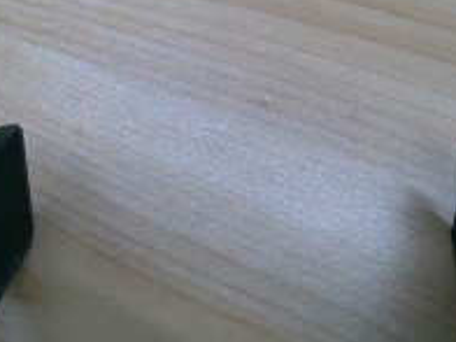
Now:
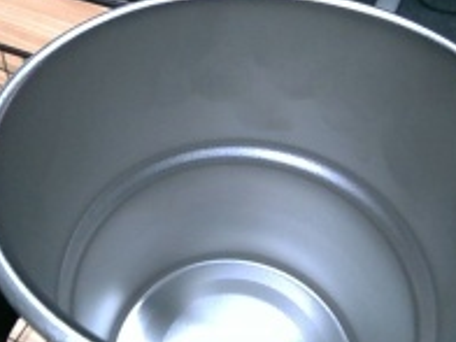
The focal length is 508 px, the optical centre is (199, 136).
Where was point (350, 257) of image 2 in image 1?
out of view
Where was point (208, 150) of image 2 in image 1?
out of view
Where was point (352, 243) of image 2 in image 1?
out of view
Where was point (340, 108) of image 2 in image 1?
out of view
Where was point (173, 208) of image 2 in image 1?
out of view
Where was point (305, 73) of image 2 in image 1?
out of view
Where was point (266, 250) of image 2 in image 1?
out of view
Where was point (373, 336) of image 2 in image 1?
out of view
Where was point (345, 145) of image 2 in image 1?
out of view
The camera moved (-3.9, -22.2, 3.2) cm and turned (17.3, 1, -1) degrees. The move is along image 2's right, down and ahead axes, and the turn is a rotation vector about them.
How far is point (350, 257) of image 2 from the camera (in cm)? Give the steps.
In image 1: out of view, so can't triangulate
Estimated depth ≈ 11.3 cm
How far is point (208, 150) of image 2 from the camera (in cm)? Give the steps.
In image 1: out of view, so can't triangulate
Estimated depth ≈ 11.7 cm
